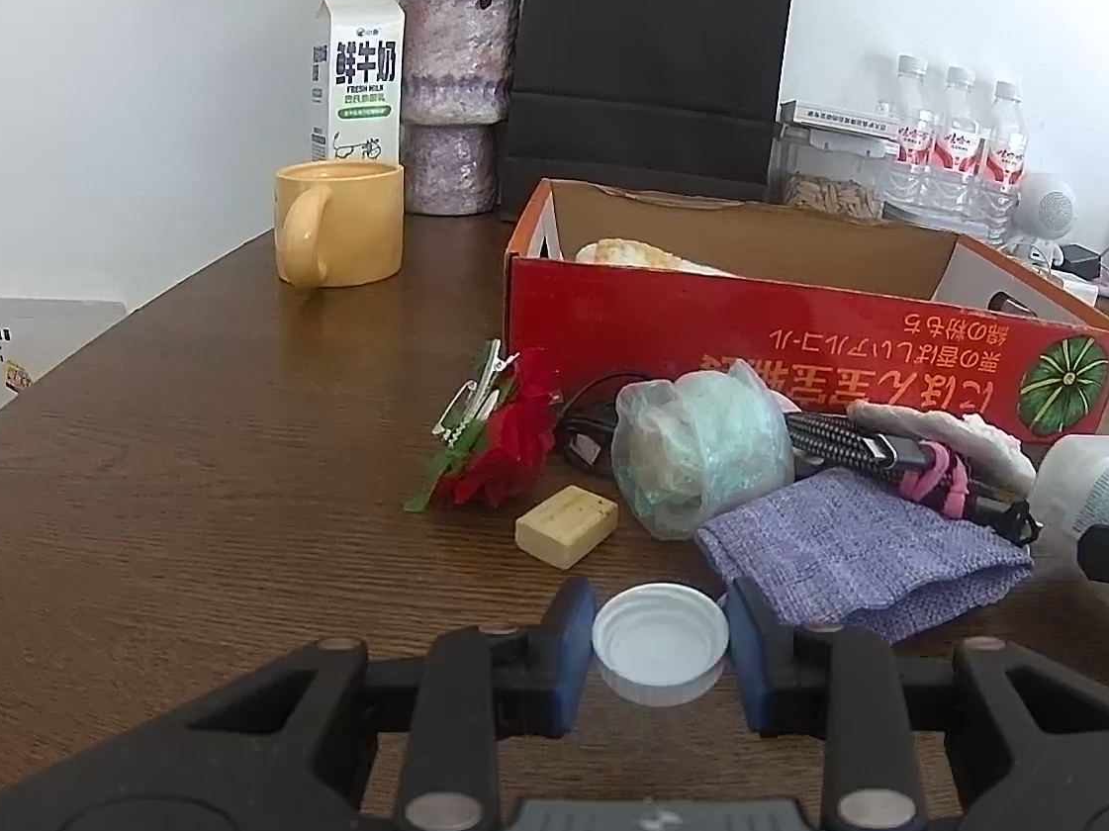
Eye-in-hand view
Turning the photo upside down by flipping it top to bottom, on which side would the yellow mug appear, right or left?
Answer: left
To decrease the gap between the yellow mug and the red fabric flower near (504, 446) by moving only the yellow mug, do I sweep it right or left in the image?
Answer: right
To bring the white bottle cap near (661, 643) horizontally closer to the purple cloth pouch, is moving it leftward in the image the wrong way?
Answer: yes
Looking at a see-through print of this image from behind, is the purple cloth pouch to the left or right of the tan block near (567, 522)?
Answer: left
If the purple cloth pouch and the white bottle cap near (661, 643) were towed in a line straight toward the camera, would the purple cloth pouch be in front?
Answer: no
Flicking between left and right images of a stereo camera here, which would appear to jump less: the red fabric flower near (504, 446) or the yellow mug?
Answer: the yellow mug
